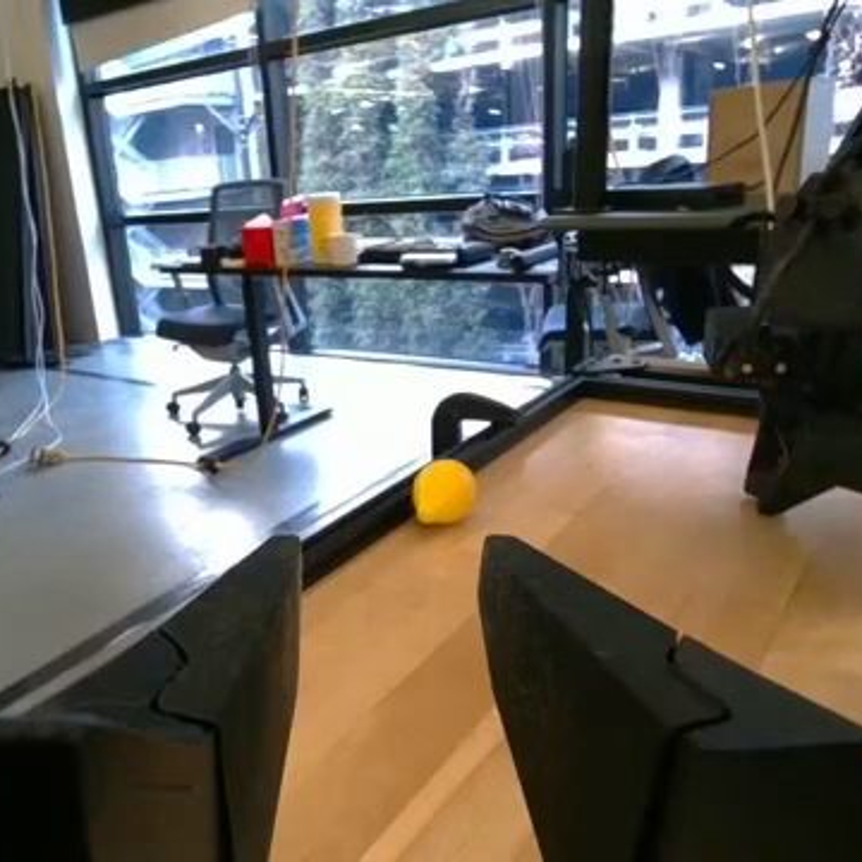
Q1. quick check: the yellow lemon left or right of the tool tip
A1. right

Q2. How far must the jaws travel forward to reach the level of the yellow lemon?
A2. ~386 mm

